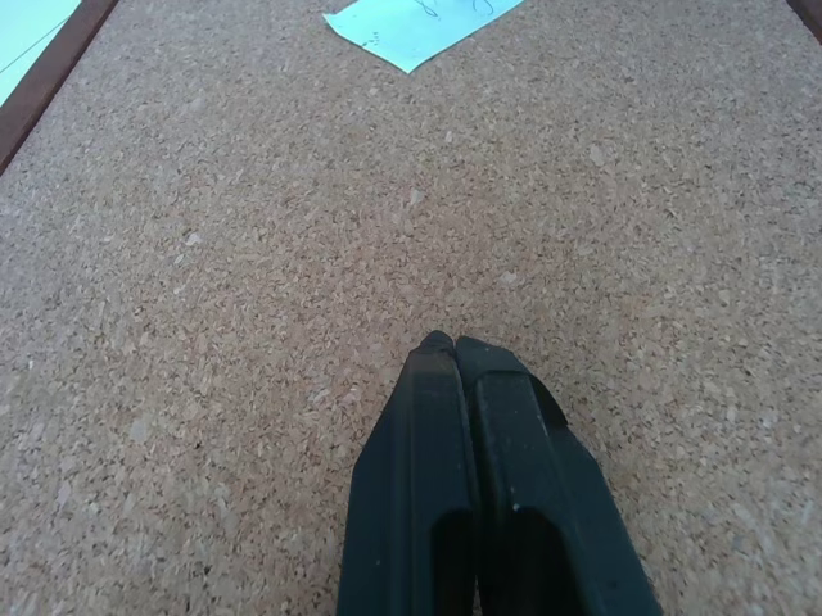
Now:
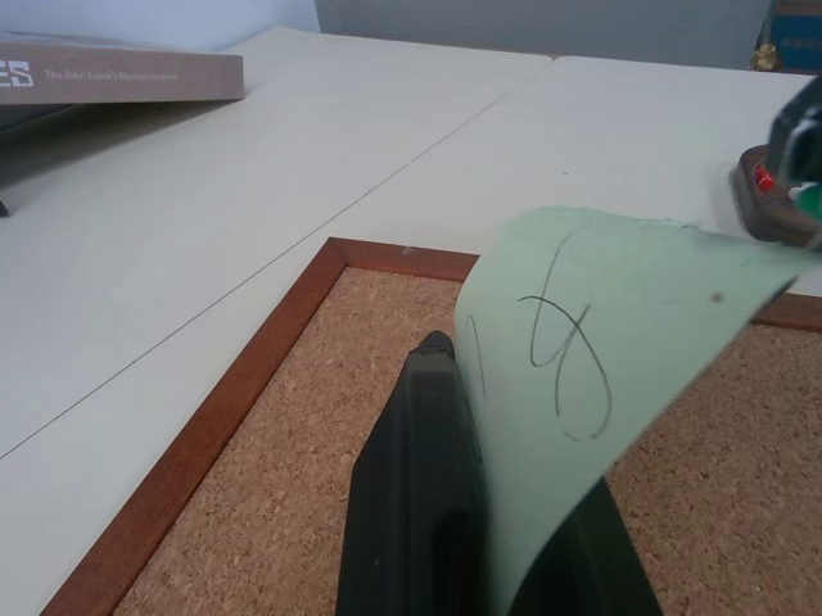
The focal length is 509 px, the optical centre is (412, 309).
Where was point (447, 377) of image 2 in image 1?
on the gripper
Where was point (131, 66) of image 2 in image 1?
out of view
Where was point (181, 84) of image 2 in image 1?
out of view
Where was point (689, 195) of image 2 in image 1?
out of view
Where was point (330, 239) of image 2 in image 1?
out of view
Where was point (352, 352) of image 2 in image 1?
[136, 46]
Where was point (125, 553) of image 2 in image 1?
out of view
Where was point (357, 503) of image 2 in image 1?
on the gripper
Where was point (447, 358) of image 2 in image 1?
on the gripper
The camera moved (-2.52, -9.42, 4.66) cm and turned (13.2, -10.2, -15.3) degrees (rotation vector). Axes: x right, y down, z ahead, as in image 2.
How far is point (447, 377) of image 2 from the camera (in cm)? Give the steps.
In image 1: it moves with the camera, so can't triangulate
Depth by eye: about 7.1 cm
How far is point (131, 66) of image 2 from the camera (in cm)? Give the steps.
In image 1: out of view, so can't triangulate
Depth by eye: about 37.8 cm
